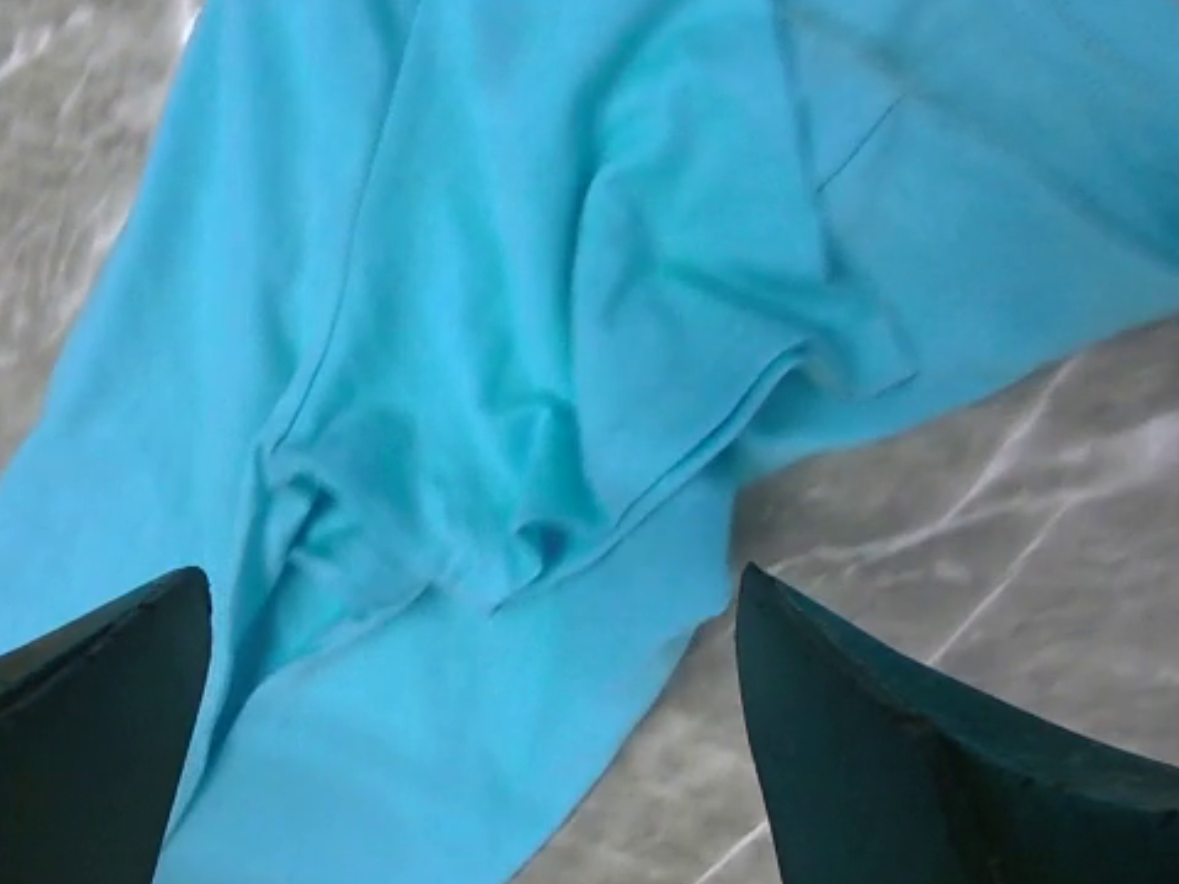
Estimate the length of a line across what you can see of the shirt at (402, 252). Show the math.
Real span ≈ 21.1 cm
Opposite edges: (199, 17), (714, 614)
Apparent span = sqrt((714 - 199)^2 + (614 - 17)^2) = 788 px
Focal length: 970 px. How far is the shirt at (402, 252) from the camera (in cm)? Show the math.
Depth = focal length * real span / apparent span = 970 * 21.1 / 788 = 26.0 cm
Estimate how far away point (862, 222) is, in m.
0.226
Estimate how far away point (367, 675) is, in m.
0.303
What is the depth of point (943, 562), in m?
0.246
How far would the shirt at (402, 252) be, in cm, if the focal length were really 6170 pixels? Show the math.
Depth = focal length * real span / apparent span = 6170 * 21.1 / 788 = 165.2 cm
